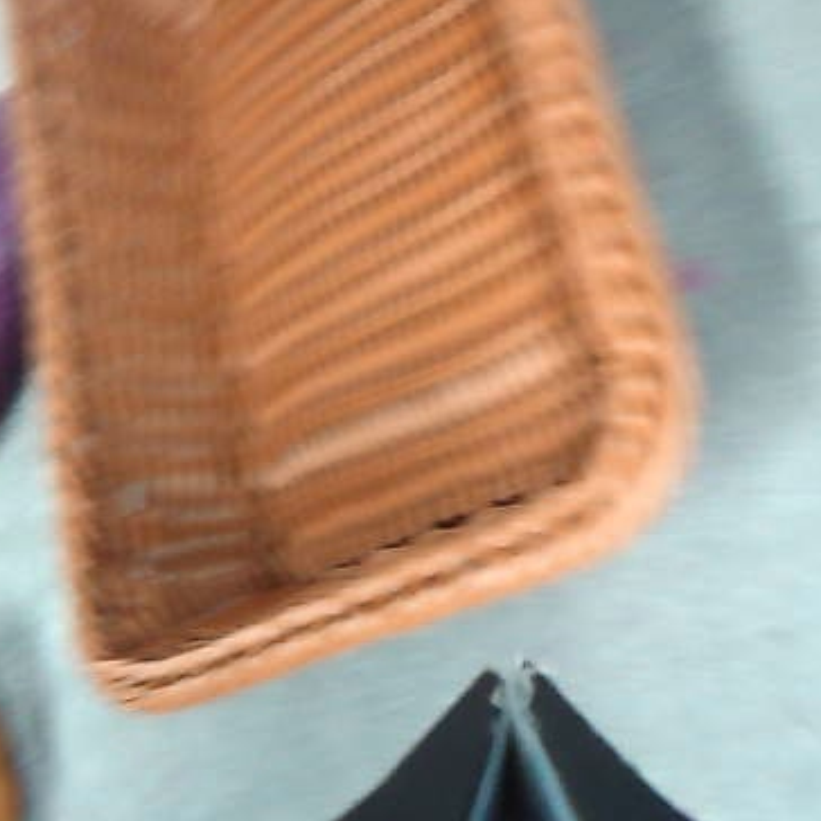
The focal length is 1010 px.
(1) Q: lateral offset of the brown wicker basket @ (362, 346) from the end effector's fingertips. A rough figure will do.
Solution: Left: 5 cm.
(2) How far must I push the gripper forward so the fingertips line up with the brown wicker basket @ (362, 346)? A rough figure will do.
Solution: About 21 cm.
